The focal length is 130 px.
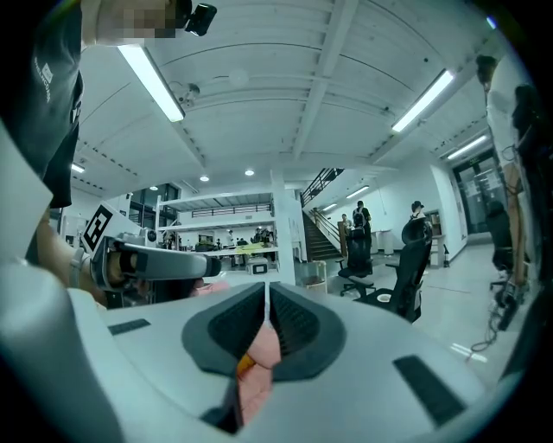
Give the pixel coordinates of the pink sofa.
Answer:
(259, 381)

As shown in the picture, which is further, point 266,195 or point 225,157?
point 225,157

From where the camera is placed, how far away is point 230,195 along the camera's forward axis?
1844mm

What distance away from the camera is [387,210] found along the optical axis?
10.551 feet

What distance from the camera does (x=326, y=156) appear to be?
8.455 feet

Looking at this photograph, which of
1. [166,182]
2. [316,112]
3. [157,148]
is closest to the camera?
[316,112]

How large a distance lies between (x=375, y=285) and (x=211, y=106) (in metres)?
3.797

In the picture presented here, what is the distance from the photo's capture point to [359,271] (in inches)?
72.95

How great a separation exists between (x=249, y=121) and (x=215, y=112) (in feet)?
1.666

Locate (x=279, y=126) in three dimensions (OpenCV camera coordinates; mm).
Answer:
(152, -1512, 1833)

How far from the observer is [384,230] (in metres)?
3.221

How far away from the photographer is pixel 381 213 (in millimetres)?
3444

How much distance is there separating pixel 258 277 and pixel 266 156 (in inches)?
89.40

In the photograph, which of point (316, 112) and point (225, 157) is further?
point (225, 157)

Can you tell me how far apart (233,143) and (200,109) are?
2.781 ft

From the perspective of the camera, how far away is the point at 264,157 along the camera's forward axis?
2.526 metres

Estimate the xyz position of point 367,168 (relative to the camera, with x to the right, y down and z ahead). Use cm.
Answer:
(248.9, -133.3, 273.8)

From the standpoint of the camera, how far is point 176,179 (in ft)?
8.210
